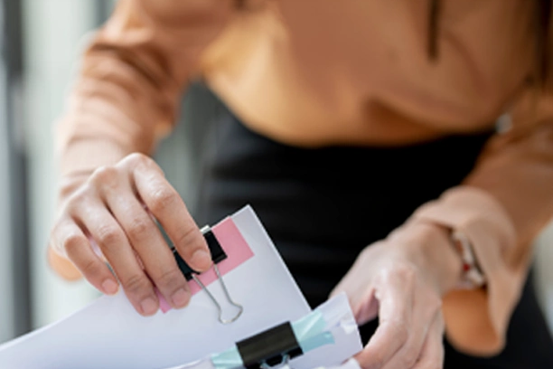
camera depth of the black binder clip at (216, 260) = 0.638 m
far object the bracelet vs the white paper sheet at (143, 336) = the bracelet
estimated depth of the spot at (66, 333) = 0.624 m
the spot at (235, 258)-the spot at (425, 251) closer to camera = the spot at (235, 258)
